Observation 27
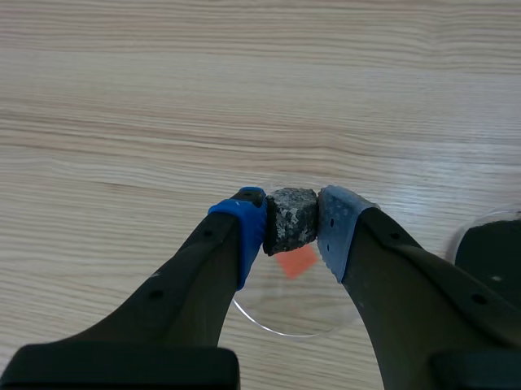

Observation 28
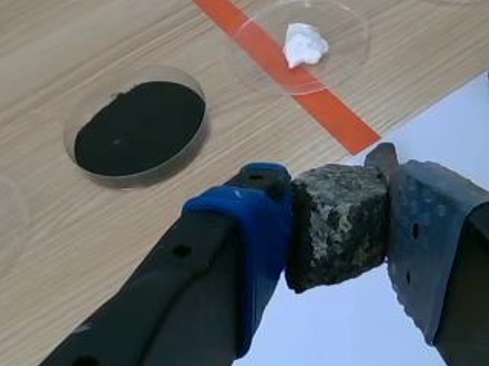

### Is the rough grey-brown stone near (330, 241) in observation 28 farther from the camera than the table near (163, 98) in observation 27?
no

